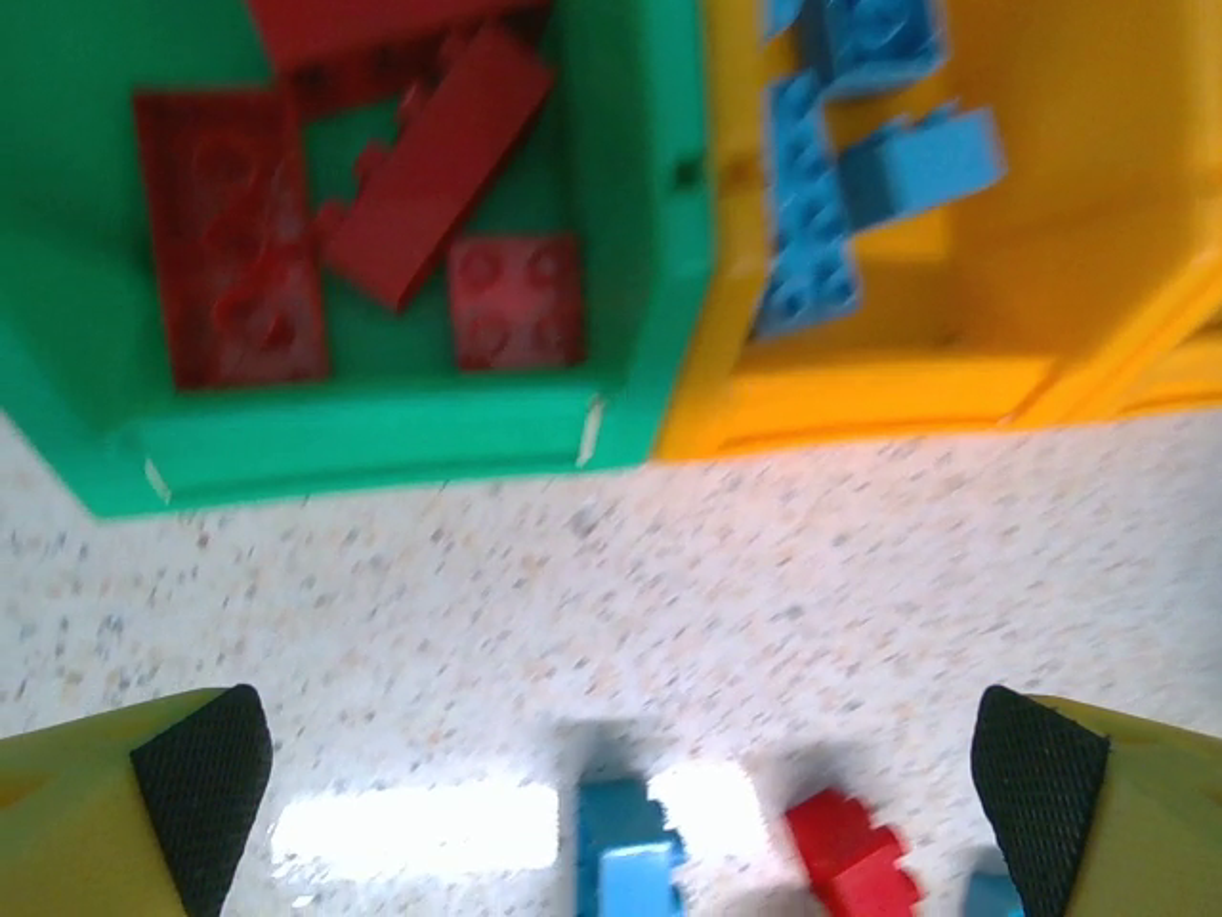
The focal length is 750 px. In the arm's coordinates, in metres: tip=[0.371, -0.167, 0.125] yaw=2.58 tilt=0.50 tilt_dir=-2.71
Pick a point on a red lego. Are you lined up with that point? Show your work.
Red lego: at (222, 163)
Going straight down, the gripper lands at: (504, 559)
Offset right in the image ≈ -0.063 m
Offset up in the image ≈ 0.094 m
Image right, in the arm's axes = (cos(yaw), sin(yaw)) = (cos(2.58), sin(2.58)) = (-0.846, 0.533)
Image up, in the arm's axes = (-sin(yaw), cos(yaw)) = (-0.533, -0.846)
Move = offset right × image right + offset up × image up = -0.063 × (-0.846, 0.533) + 0.094 × (-0.533, -0.846) = (0.003, -0.113) m
Target = tip + move = (0.371, -0.167) + (0.003, -0.113) = (0.374, -0.280) m
Length of the move = √(0.003² + (-0.113)²) = 0.113 m
Lined up (within 0.02 m)? 0.113 ≥ 0.02, so no
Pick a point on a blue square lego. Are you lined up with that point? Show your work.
Blue square lego: at (863, 46)
Going straight down, the gripper lands at: (504, 559)
Offset right in the image ≈ 0.093 m
Offset up in the image ≈ 0.136 m
Image right, in the arm's axes = (cos(yaw), sin(yaw)) = (cos(2.58), sin(2.58)) = (-0.846, 0.533)
Image up, in the arm's axes = (-sin(yaw), cos(yaw)) = (-0.533, -0.846)
Move = offset right × image right + offset up × image up = 0.093 × (-0.846, 0.533) + 0.136 × (-0.533, -0.846) = (-0.151, -0.065) m
Target = tip + move = (0.371, -0.167) + (-0.151, -0.065) = (0.220, -0.232) m
Length of the move = √((-0.151)² + (-0.065)²) = 0.164 m
Lined up (within 0.02 m)? 0.164 ≥ 0.02, so no
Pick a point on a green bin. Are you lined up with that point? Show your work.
Green bin: at (608, 170)
Going straight down, the gripper lands at: (504, 559)
Offset right in the image ≈ 0.016 m
Offset up in the image ≈ 0.089 m
Image right, in the arm's axes = (cos(yaw), sin(yaw)) = (cos(2.58), sin(2.58)) = (-0.846, 0.533)
Image up, in the arm's axes = (-sin(yaw), cos(yaw)) = (-0.533, -0.846)
Move = offset right × image right + offset up × image up = 0.016 × (-0.846, 0.533) + 0.089 × (-0.533, -0.846) = (-0.061, -0.067) m
Target = tip + move = (0.371, -0.167) + (-0.061, -0.067) = (0.310, -0.234) m
Length of the move = √((-0.061)² + (-0.067)²) = 0.091 m
Lined up (within 0.02 m)? 0.091 ≥ 0.02, so no
